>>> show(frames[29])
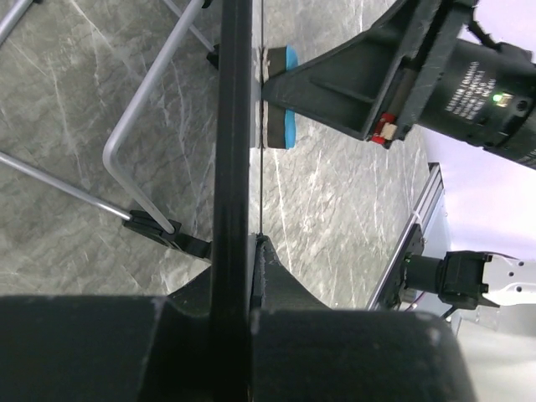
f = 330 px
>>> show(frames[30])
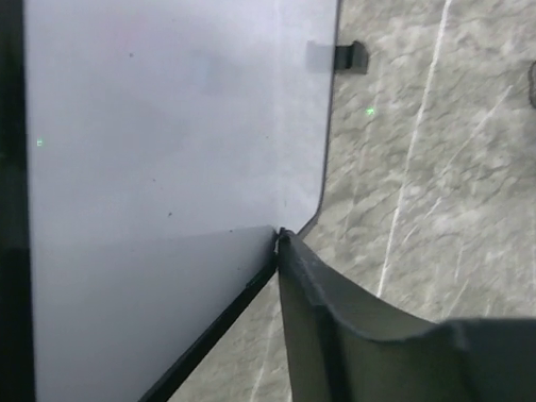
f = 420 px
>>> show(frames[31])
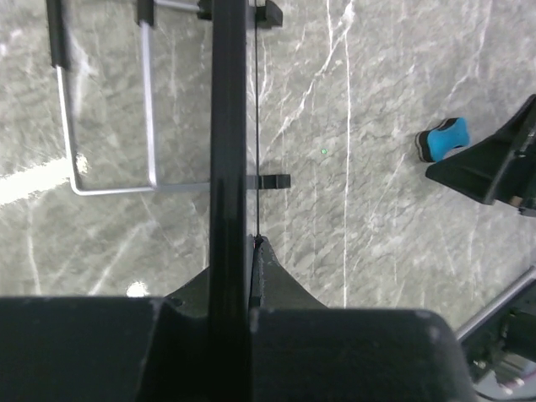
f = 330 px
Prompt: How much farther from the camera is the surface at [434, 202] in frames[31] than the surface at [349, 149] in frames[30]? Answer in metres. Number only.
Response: 0.153

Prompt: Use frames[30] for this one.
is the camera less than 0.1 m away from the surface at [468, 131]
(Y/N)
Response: N

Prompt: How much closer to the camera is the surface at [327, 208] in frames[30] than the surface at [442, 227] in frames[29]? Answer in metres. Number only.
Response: 0.530

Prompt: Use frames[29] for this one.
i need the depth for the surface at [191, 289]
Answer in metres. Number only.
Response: 0.085

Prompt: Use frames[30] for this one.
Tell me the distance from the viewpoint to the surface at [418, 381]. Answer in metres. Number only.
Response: 0.043

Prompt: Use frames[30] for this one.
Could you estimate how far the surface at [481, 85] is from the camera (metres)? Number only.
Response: 0.313

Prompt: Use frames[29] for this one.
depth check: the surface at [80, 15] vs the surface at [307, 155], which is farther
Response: surface at [307, 155]

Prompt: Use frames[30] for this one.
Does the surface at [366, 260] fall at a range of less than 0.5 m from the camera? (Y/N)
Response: Y

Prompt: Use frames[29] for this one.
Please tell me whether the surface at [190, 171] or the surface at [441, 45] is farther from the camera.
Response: surface at [190, 171]

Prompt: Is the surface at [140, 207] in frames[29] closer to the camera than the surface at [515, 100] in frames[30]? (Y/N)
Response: Y

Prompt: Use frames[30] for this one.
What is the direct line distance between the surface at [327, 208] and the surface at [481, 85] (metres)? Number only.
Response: 0.156

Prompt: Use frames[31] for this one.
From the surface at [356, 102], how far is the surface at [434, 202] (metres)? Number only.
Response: 0.171

